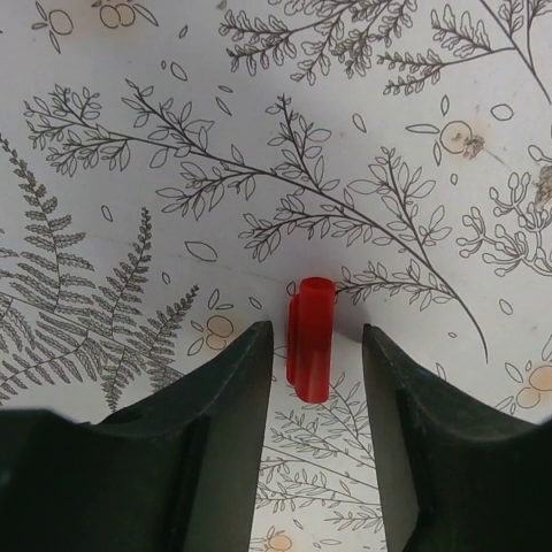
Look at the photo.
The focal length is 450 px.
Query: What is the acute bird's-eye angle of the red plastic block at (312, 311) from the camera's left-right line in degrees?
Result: 89
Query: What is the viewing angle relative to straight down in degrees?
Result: 24
